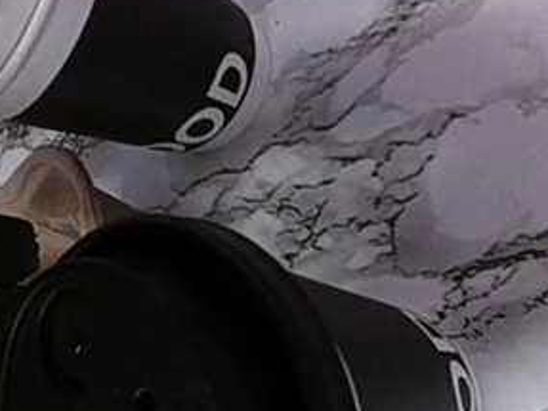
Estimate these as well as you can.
**is the point at (44, 83) more distant from the lens than the point at (251, 201)
(Y/N)**
N

**How far is the point at (146, 345) from me, looking through this camera?**
3.9 inches

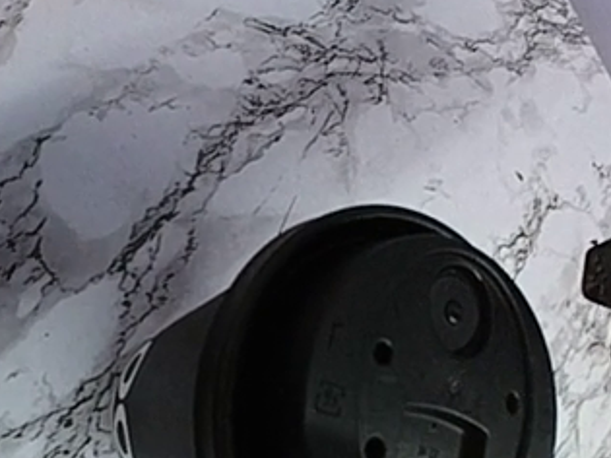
**is the point at (400, 55) more distant from the lens than the point at (522, 445)
(Y/N)**
Y

**How far is the point at (538, 76) from me, looking through this camera?**
15.7 inches

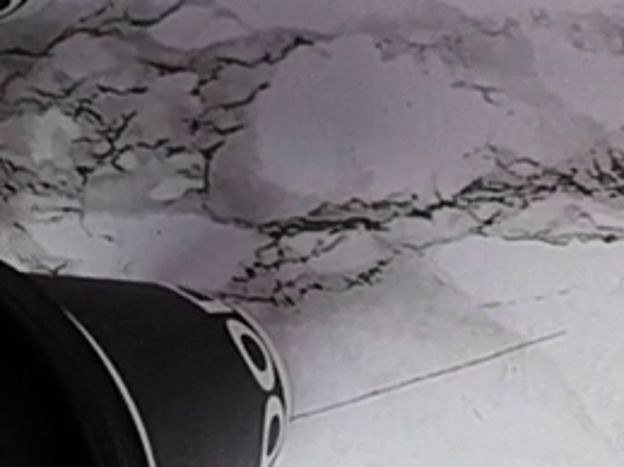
**is the point at (102, 22) more distant from the lens than the point at (550, 294)
(Y/N)**
Y

**How far is the point at (227, 99) from me, looking through this camera?**
8.9 inches

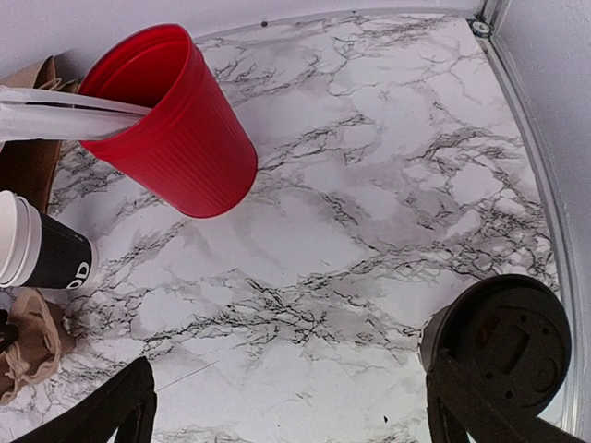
**is the point at (72, 67) more distant from the lens than the point at (42, 337)
(Y/N)**
Y

**How far is the point at (168, 253) from me, looking through this camera?**
12.1 inches

